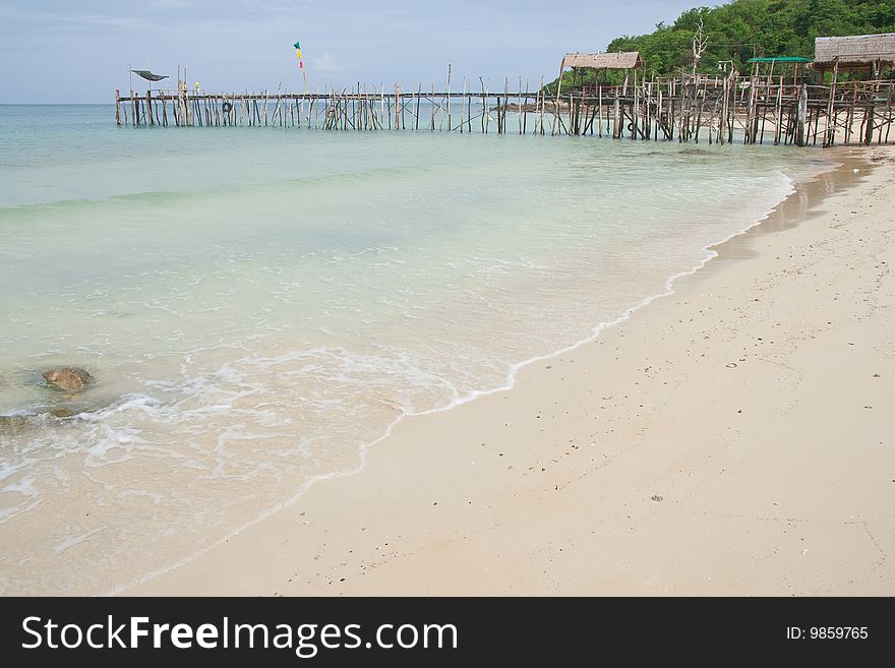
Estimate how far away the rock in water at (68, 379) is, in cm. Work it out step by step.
Opposite edges: (43, 379), (94, 379)
Actual size: about 38.4 cm
Size in the image = 94 - 43 = 51 px
Focal length: about 730 px
Depth = focal length * actual size / size in the image = 730 * 38.4 / 51 = 549.6 cm
